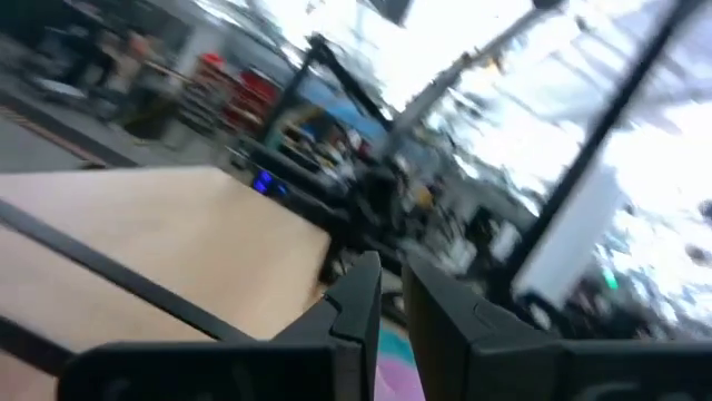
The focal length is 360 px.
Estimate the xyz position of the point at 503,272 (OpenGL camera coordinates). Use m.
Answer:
(0.308, -0.147, -0.767)

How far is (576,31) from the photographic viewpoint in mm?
3146

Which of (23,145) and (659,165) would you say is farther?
(659,165)

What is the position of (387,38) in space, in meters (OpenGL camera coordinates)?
(0.368, 2.121, -4.615)

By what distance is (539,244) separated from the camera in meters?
0.744

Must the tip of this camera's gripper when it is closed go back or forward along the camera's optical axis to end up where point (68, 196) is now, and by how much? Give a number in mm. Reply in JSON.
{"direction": "forward", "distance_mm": 123}

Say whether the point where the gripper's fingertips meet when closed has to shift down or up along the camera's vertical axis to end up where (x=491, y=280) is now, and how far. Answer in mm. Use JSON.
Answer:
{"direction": "down", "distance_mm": 146}

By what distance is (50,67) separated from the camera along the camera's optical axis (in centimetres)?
350.9

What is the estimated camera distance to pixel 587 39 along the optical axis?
316.4 centimetres

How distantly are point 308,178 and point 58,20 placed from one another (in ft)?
12.990

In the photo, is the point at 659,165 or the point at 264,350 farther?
the point at 659,165

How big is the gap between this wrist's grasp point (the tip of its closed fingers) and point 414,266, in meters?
0.015

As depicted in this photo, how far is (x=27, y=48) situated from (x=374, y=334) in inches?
189.60

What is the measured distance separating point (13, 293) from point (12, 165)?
2858 mm

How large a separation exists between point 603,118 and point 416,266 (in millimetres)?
822

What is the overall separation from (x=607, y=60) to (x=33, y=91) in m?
5.385

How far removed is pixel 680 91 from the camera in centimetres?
295.2

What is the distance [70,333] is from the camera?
5.67 inches

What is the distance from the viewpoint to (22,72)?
341.2 centimetres

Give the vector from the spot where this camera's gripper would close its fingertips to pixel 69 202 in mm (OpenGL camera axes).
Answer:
(-196, 20, -119)

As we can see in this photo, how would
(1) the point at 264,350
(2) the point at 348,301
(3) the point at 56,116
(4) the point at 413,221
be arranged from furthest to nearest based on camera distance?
(3) the point at 56,116 > (4) the point at 413,221 > (2) the point at 348,301 > (1) the point at 264,350

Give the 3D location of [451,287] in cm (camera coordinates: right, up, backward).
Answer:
(2.0, -1.9, -8.0)

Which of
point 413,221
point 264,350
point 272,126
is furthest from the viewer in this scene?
point 272,126

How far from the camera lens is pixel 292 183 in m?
1.109

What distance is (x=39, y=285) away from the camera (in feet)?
0.508

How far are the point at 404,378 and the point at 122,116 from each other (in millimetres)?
4496
